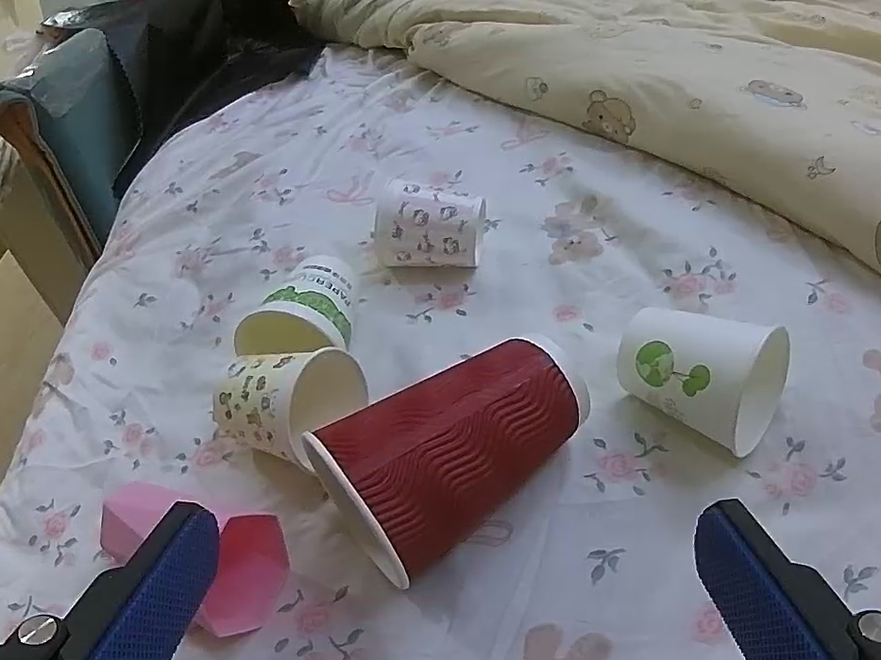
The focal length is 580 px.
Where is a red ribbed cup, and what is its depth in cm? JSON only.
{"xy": [420, 465], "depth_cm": 24.2}
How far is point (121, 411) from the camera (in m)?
0.38
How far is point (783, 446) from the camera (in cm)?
28.1
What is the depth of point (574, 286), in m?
0.41
